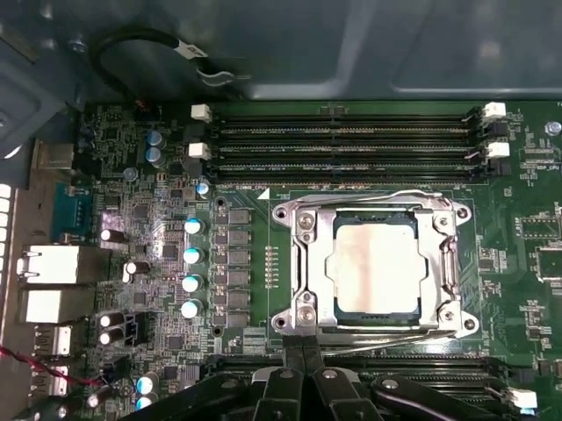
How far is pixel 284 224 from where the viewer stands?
18.0 centimetres

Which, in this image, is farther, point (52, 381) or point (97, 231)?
point (97, 231)

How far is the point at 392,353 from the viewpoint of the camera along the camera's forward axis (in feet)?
0.556

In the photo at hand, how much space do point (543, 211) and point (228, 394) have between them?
18.0 cm

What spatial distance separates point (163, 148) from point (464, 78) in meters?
0.159

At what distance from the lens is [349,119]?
0.608 feet

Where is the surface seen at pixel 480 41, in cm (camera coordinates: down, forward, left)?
(-7.2, 14.4, -8.4)

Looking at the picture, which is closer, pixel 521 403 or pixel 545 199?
pixel 521 403

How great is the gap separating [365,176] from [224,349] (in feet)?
0.374

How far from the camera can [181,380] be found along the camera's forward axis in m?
0.172

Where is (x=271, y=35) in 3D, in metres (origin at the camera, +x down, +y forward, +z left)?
(-0.075, 0.145, 0.003)

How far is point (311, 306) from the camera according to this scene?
17.1 centimetres

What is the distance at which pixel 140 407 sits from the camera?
0.164 m

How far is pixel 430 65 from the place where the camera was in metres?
0.161

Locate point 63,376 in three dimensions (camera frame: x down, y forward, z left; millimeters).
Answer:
(68, 143, 90)

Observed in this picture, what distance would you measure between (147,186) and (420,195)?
0.144 metres

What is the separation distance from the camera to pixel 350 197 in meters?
0.181

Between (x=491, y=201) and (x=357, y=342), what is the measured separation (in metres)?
0.101

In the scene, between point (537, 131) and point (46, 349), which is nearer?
point (46, 349)

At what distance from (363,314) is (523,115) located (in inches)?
5.47

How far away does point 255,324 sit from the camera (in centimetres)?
17.5
